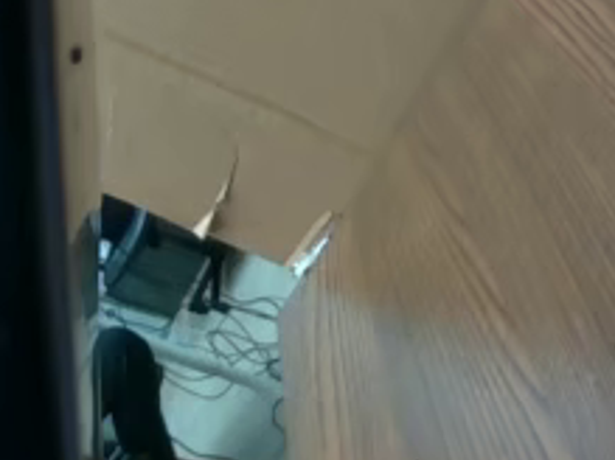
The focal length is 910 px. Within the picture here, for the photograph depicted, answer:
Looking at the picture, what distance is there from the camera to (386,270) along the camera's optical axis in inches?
29.94

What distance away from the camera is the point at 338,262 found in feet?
2.817

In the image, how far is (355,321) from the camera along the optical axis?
776 millimetres

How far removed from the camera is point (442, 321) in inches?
25.62

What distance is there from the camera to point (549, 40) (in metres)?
0.678

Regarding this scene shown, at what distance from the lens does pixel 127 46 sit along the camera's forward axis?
866mm

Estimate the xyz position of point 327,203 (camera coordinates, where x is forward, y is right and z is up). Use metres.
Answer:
(0.943, 0.016, 0.027)

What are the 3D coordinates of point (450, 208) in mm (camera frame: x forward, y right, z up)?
(704, 99, 16)

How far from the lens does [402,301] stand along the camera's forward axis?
713 mm

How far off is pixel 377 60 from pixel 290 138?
0.373 feet

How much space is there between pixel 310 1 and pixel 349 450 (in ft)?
1.295

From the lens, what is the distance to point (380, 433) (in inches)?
26.09

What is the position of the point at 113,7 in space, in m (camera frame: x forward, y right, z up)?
(0.843, -0.182, 0.212)

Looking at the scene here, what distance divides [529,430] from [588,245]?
0.348 ft

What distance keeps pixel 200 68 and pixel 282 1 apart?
0.335 feet

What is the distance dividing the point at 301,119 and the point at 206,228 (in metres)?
0.160

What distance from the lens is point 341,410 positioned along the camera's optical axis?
2.398 feet
